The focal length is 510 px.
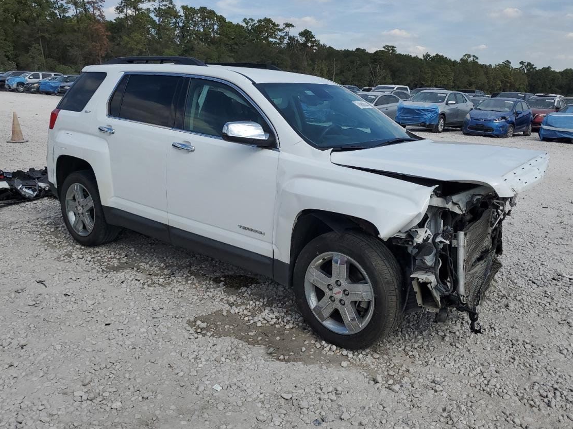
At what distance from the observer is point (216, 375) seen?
11.0ft

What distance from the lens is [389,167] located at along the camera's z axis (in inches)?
132

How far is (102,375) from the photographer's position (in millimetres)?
3354

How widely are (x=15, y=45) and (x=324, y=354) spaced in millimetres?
87067

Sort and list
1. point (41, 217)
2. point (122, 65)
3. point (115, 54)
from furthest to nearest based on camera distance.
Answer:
point (115, 54) → point (41, 217) → point (122, 65)

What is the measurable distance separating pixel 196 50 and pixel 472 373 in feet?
256

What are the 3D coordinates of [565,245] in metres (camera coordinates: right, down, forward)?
(3.34, 0.37, 6.01)

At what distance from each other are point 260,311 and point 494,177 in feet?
7.06

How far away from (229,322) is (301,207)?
3.83 feet

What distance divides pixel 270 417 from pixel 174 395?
2.07 ft

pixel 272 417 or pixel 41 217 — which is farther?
pixel 41 217

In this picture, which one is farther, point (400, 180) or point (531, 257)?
point (531, 257)

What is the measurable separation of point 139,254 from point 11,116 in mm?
17380

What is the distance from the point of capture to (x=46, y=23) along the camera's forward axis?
75284 mm

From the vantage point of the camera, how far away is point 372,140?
13.6ft

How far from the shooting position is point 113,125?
5.00m

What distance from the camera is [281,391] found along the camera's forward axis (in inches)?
127

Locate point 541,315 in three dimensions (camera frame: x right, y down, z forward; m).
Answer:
(2.14, 0.85, 4.22)

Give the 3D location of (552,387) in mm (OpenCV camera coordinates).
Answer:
(1725, 1120, 3257)

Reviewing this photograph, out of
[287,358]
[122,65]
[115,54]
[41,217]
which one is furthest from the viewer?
[115,54]

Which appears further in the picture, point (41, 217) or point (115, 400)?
point (41, 217)

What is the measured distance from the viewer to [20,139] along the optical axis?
13189mm

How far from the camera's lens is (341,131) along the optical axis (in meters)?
4.12
